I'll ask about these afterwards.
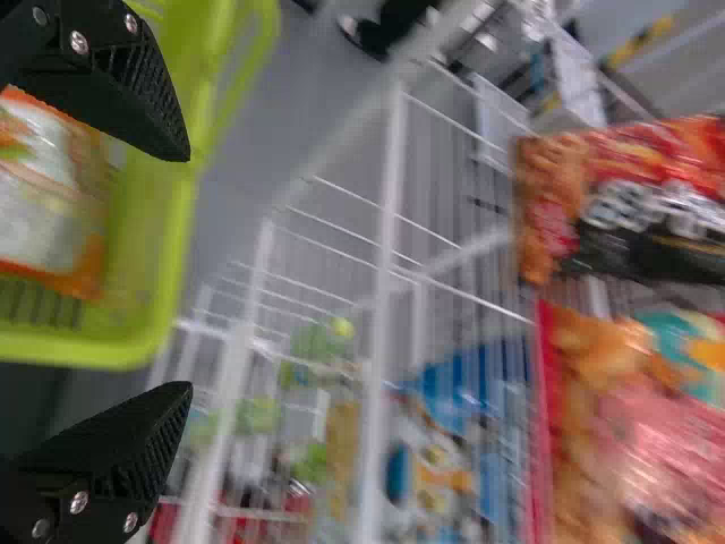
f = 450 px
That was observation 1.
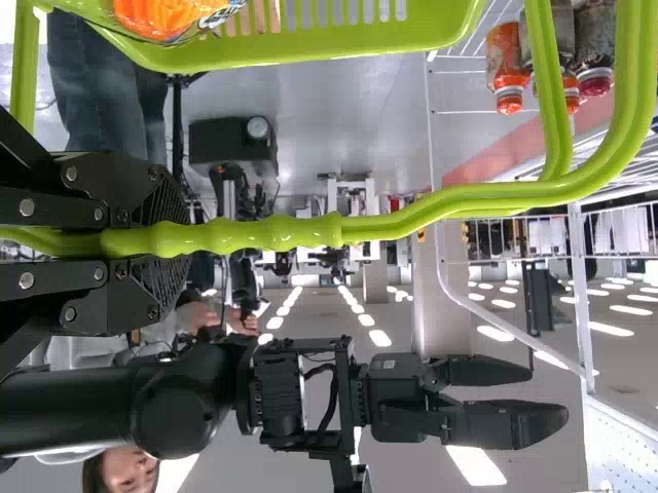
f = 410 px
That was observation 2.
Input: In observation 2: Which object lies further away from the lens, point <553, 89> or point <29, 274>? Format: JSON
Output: {"value": "point <553, 89>"}
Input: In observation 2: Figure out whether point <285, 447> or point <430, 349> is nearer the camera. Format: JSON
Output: {"value": "point <285, 447>"}
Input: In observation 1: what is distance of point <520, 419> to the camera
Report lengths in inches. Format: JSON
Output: {"value_in": 14.6}
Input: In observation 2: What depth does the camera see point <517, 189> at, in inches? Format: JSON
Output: {"value_in": 6.8}
